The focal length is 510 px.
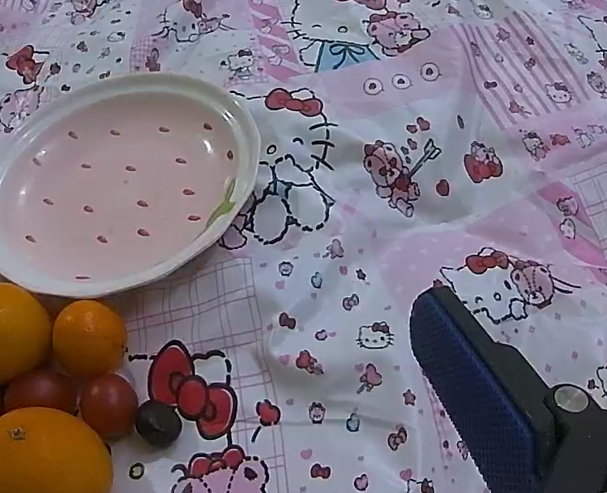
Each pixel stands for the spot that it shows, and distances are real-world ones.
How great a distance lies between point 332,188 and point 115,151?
0.16 m

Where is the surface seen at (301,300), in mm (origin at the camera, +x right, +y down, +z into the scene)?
(-1, 28, 265)

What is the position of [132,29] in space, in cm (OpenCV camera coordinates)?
(-15.2, -19.4, 41.2)

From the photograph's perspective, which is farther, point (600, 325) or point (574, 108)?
point (574, 108)

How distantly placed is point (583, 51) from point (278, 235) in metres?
0.29

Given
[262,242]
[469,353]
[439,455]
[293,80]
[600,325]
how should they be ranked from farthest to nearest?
[293,80], [262,242], [600,325], [439,455], [469,353]

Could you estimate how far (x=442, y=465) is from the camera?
0.671 ft

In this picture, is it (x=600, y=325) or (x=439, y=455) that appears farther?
(x=600, y=325)

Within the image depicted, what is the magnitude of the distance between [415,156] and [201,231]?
142 millimetres

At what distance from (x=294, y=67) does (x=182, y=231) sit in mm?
164

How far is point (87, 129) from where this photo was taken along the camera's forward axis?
36.0 cm

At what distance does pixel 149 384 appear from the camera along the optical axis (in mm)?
253

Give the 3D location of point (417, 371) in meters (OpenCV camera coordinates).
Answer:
(0.054, 0.059, 0.231)

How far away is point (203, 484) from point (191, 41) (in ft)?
1.17

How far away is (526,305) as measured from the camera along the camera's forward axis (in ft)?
0.83

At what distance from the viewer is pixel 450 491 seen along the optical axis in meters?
0.20

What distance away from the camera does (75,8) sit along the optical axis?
1.567 feet

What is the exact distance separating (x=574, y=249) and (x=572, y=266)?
0.063 feet

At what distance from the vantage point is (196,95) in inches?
14.13

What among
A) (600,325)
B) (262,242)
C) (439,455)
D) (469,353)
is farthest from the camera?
(262,242)

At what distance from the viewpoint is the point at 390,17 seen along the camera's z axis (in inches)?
15.92

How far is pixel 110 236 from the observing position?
1.012 feet

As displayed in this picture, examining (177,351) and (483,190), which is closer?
(177,351)
